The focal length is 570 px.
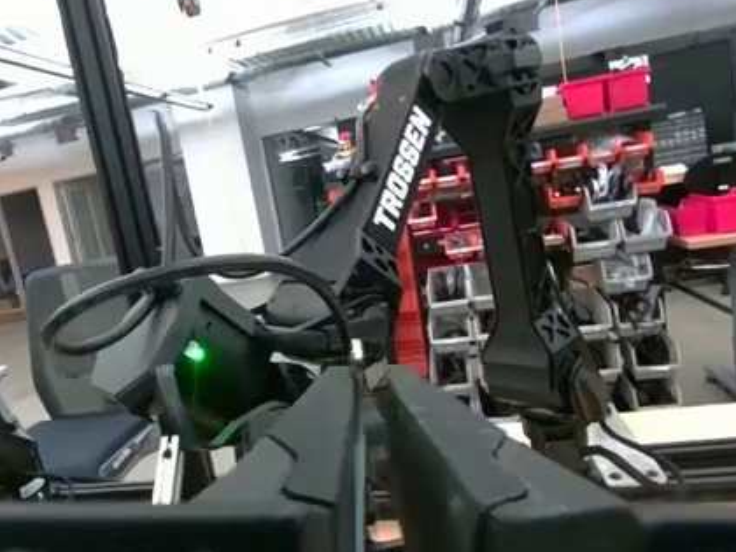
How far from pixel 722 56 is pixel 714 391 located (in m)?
2.705

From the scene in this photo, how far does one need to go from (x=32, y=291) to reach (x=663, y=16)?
14.590 ft

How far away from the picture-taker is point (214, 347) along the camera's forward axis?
279mm

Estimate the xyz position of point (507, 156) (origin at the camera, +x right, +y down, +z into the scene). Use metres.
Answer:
(0.109, -0.095, 0.468)

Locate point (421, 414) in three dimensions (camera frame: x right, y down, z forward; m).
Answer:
(0.008, 0.020, 0.083)

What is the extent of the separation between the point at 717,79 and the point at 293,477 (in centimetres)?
485.0

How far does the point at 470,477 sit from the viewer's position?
0.215ft

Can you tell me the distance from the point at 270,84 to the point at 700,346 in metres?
3.676

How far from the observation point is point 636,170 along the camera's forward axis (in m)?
2.044

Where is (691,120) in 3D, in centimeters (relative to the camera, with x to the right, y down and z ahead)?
(211.0, -102.2, 396.4)

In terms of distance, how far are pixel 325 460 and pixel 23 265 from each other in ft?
17.085

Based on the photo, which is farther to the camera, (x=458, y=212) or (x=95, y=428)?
(x=458, y=212)

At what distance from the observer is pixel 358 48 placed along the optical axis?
15.637ft

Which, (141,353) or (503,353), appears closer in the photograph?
(141,353)

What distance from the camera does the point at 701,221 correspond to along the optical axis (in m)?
2.032

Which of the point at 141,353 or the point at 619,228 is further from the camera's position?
the point at 619,228

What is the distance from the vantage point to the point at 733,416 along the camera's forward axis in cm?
63.2

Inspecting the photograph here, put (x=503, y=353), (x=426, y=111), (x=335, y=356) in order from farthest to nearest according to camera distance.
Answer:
1. (x=503, y=353)
2. (x=426, y=111)
3. (x=335, y=356)

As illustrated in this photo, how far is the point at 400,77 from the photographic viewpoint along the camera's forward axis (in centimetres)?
41.1

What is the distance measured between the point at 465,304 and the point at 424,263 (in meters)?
0.298

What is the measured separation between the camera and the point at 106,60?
49.1 centimetres

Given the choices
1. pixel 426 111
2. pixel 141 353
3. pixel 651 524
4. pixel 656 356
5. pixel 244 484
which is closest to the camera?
pixel 651 524

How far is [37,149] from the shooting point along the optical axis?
14.470 feet
